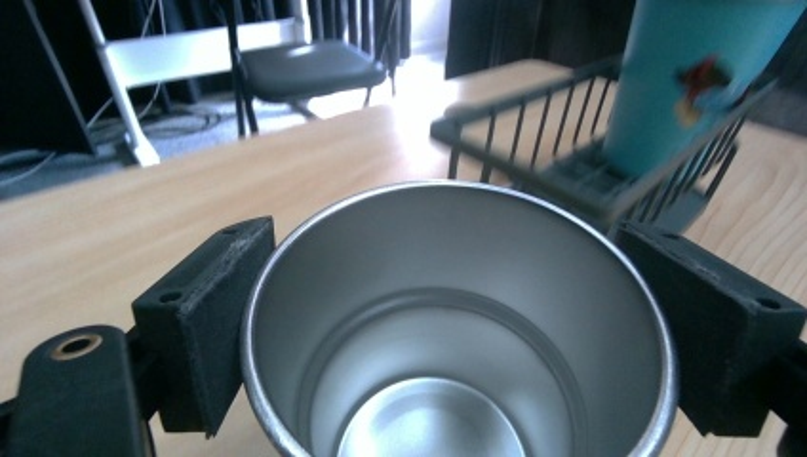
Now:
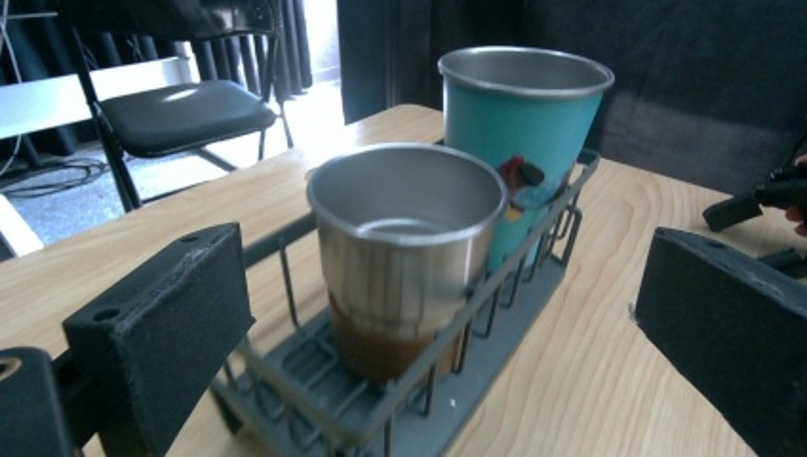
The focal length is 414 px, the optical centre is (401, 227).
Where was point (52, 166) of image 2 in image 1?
[179, 113]
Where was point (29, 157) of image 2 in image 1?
[163, 103]
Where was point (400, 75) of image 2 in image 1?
[506, 46]
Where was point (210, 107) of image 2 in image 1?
[329, 63]
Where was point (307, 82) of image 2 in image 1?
[405, 53]
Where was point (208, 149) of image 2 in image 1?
[310, 109]
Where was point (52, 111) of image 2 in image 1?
[187, 62]
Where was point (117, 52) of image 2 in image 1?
[242, 12]
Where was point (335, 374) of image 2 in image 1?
hidden
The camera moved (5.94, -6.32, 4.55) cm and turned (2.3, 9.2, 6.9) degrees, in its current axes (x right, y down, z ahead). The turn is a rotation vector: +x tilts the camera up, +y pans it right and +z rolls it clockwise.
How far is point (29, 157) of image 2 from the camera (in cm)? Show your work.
In image 1: (163, 103)
Lens distortion: small
Without the rotation = (163, 103) rotated by (-2.3, -9.2, -6.9) degrees = (54, 144)
Disparity in x = 54 − 29 = 25 px
Pixels from centre = 54 − 401 = -347 px
Depth = (focal length × move right − pixels from centre × move ahead) ÷ disparity = (414 × 5.94 − (-347) × 4.55) ÷ 25 = (2459.16 − (-1578.85)) ÷ 25 = 4038.01 ÷ 25 = 161.5 cm
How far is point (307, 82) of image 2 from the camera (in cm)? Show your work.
In image 1: (405, 53)
Lens distortion: small
Without the rotation = (405, 53) rotated by (-2.3, -9.2, -6.9) degrees = (319, 75)
Disparity in x = 319 − 307 = 12 px
Pixels from centre = 319 − 401 = -82 px
Depth = (focal length × move right − pixels from centre × move ahead) ÷ disparity = (414 × 5.94 − (-82) × 4.55) ÷ 12 = (2459.16 − (-373.1)) ÷ 12 = 2832.26 ÷ 12 = 236.0 cm
